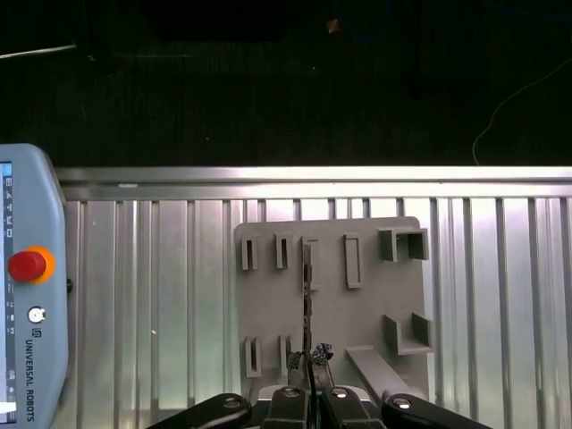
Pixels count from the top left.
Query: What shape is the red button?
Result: The red button is round.
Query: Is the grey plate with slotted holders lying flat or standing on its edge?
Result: Lying flat
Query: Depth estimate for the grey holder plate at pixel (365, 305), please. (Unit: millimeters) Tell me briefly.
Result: Looking through the camera, the grey holder plate at pixel (365, 305) is about 389 mm away.
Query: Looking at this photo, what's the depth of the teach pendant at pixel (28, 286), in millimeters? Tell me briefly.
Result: The estimated depth of the teach pendant at pixel (28, 286) from the camera is 346 mm.
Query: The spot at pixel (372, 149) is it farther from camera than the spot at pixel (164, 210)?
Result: Yes
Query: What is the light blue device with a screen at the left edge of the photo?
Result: It is a Universal Robots teach pendant.
